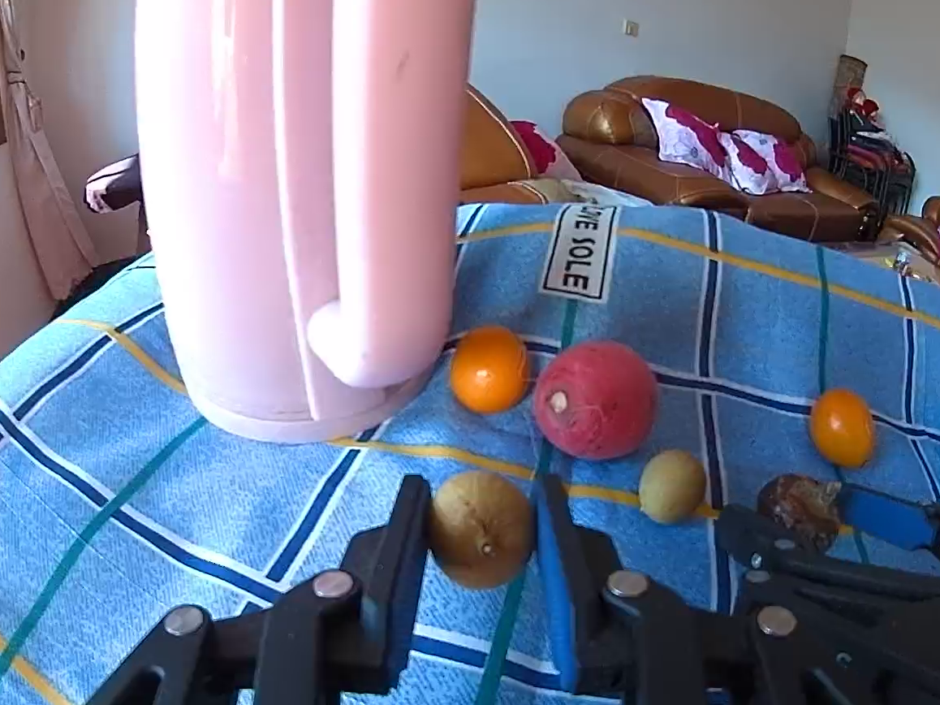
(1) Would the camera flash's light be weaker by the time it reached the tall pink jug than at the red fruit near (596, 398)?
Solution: no
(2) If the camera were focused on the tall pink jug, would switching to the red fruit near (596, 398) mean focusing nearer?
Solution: no
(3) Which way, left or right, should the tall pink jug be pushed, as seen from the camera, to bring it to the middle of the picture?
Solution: right
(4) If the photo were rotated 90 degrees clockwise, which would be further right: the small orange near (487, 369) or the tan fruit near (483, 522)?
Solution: the small orange
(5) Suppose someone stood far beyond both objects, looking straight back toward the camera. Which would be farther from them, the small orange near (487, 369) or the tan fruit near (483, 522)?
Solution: the tan fruit
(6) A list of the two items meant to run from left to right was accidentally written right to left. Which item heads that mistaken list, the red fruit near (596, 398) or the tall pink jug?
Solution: the red fruit
